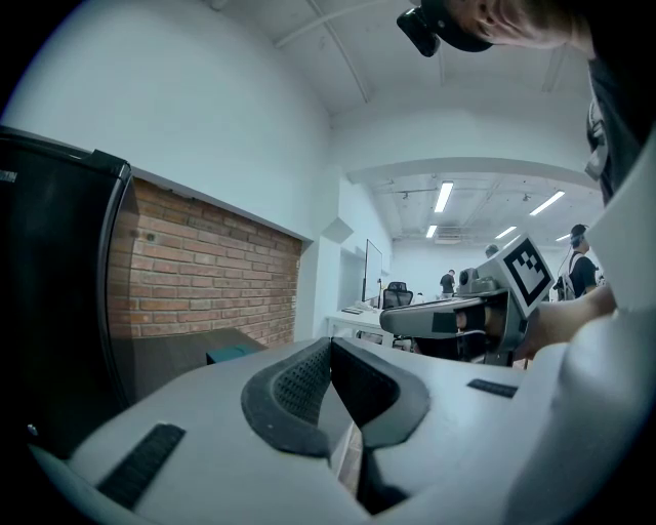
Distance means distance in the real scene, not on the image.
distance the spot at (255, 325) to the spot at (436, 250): 5.6 m.
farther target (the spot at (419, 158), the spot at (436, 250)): The spot at (436, 250).
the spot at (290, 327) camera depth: 1.3 m.
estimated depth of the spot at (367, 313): 1.7 m.
